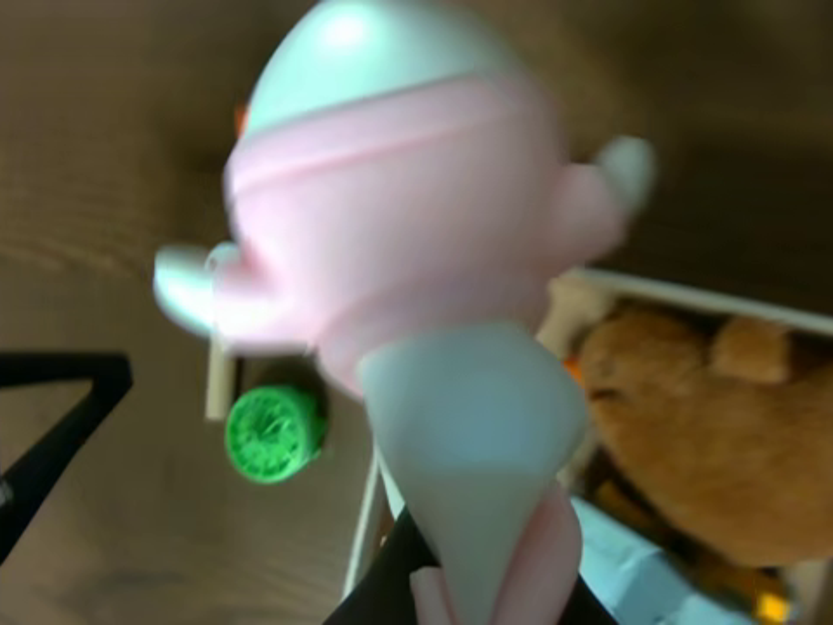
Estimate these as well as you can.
Mirror the photo across its vertical centre line. From the round green ridged toy located at x=275, y=422, which way is the brown plush located at x=754, y=445 now, right or left? Answer: left
After turning the printed photo 360 degrees, which side of the brown plush located at x=754, y=445 is the round green ridged toy located at x=275, y=422 on, right or left? Answer: left
